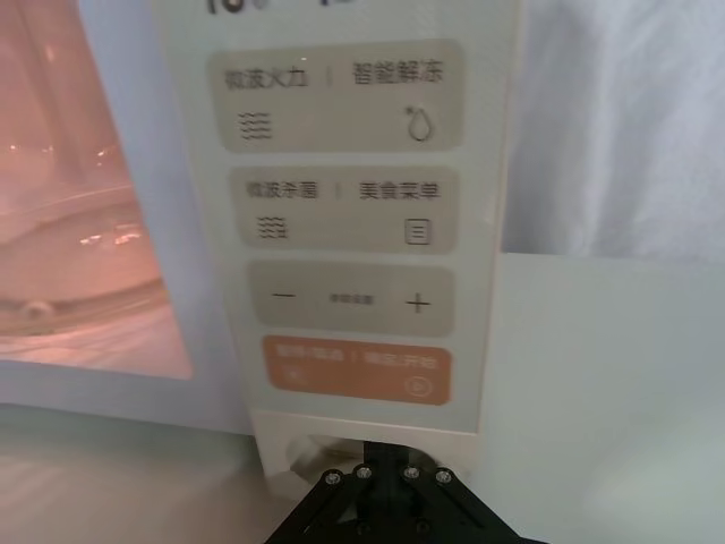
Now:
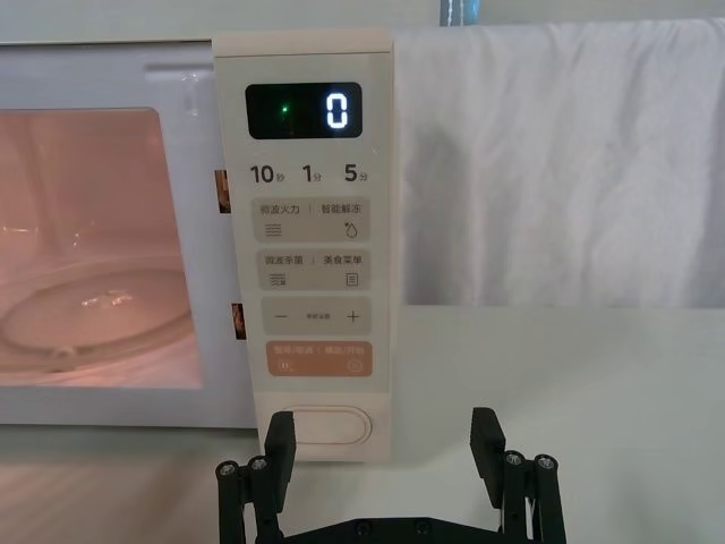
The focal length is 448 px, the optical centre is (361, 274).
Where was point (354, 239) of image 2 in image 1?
[424, 146]
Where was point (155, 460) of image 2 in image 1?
[138, 467]
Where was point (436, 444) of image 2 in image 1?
[542, 485]
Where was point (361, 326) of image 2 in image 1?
[434, 322]
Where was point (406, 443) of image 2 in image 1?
[493, 477]
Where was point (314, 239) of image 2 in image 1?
[339, 146]
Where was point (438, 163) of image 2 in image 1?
[554, 53]
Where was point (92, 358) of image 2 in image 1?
[69, 319]
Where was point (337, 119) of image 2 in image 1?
out of view
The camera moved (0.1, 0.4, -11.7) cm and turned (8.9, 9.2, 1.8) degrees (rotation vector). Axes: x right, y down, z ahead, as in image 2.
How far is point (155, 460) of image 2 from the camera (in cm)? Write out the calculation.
In image 1: (138, 467)
Lens distortion: small
Corrected for the turn = (138, 467) rotated by (-8.9, -9.2, -1.8) degrees = (21, 593)
Disparity in x = 21 - 155 = -134 px
Pixels from centre = 21 - 361 = -340 px
Depth = (focal length * move right - pixels from centre * move ahead) / disparity = (448 * 0.1 - (-340) * (-11.7)) / (-134) = (44.8 - 3978) / (-134) = -3933.2 / (-134) = 29.4 cm
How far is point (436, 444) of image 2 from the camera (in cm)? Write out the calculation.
In image 1: (542, 485)
Lens distortion: small
Corrected for the turn = (542, 485) rotated by (-8.9, -9.2, -1.8) degrees = (482, 558)
Disparity in y = 558 - 444 = 114 px
Pixels from centre = 558 - 274 = 284 px
Depth = (focal length * move down - pixels from centre * move ahead) / disparity = (448 * 0.4 - 284 * (-11.7)) / 114 = (179.2 - (-3322.8)) / 114 = 3502 / 114 = 30.7 cm
